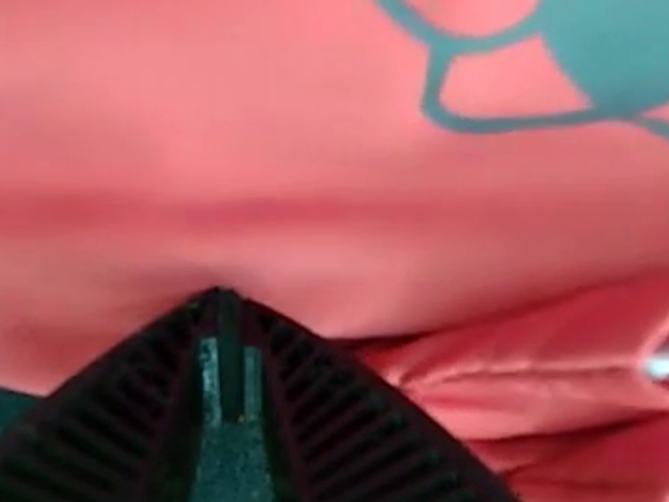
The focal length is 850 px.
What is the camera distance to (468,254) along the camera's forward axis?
0.408 feet

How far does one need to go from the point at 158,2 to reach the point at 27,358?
6.4cm

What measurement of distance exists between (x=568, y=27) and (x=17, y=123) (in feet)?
0.236

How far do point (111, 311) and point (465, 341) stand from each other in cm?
5.3

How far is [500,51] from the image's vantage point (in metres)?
0.104

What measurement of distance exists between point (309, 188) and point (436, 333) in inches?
1.22

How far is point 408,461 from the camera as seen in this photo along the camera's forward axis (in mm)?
96

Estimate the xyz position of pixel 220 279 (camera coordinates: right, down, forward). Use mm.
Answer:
(-17, 4, 127)

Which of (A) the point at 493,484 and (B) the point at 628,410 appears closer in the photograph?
(A) the point at 493,484

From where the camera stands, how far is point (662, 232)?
12.1cm

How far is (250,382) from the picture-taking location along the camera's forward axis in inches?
4.73

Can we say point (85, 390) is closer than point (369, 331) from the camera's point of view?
Yes

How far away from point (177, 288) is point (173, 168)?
0.070 ft

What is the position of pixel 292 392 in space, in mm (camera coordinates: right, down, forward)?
(-5, 18, 109)

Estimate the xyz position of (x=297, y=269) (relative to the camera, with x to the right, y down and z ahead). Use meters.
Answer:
(-0.005, 0.003, 0.126)

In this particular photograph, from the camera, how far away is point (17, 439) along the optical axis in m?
0.095

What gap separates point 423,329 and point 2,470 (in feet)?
0.213

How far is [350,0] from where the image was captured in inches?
3.94

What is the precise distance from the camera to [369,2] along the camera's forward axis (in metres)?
0.100

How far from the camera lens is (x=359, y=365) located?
111 mm

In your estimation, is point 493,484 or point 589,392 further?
point 589,392
